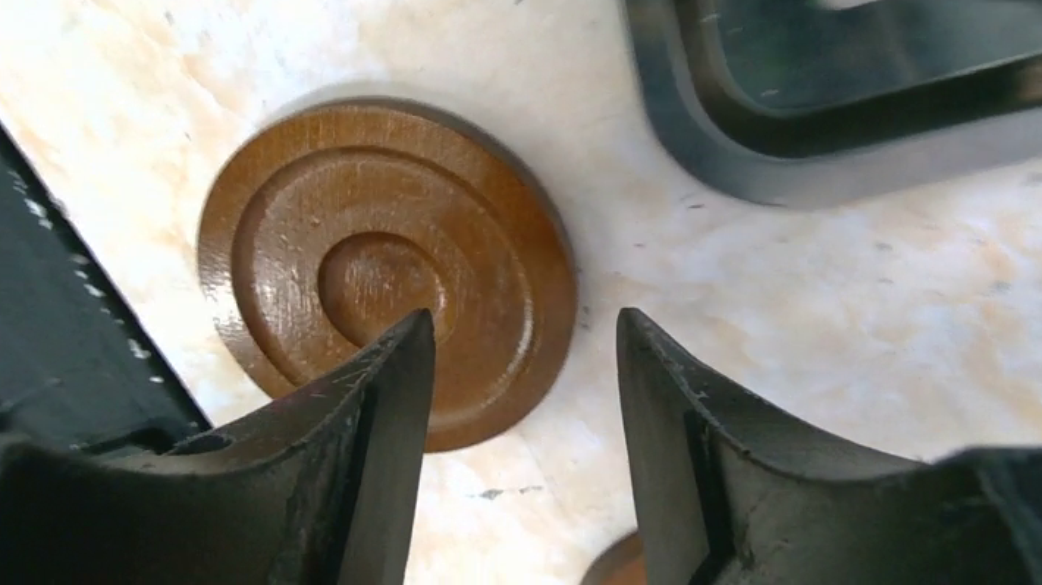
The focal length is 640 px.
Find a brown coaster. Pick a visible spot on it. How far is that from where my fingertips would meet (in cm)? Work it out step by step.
Where the fingertips would meet: pixel (525, 325), depth ≈ 14.9 cm
Brown coaster: pixel (379, 217), depth ≈ 17.2 cm
Forward = object depth - fingertip depth = 17.2 - 14.9 = 2.3 cm
Right of the fingertips ≈ -4.0 cm
Down from the fingertips ≈ -2.6 cm
Total distance = √(forward² + right² + down²) = √(2.3² + (-4.0)² + (-2.6)²) = 5.3 cm
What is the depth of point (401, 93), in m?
0.165
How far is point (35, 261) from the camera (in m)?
0.200
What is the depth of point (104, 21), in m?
0.168
